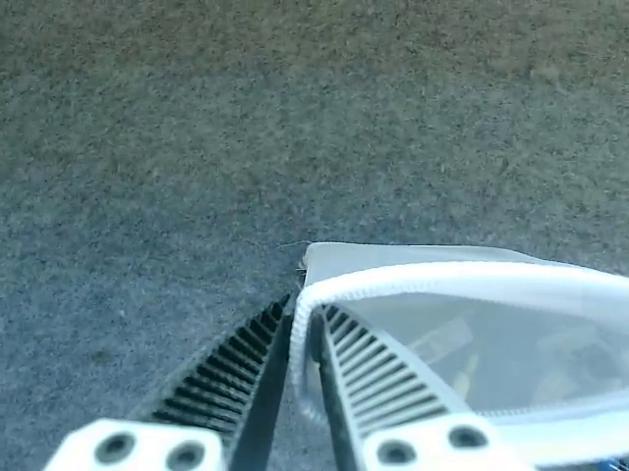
(1) How much distance separates the camera from pixel 601,93?
Solution: 34.4 centimeters
(2) In this picture, how far from the camera is pixel 462,250?
Solution: 30.5 centimeters
(3) From the camera, how far is pixel 268,171?
Solution: 33.0 centimeters
(4) What's the z-distance of pixel 122,174 from the camera?
Solution: 33.1 centimeters
(5) What distance is there between pixel 212,233 and pixel 122,174?
Solution: 8.5 centimeters
(6) Need depth of pixel 561,155 from the camera.
Solution: 32.7 centimeters
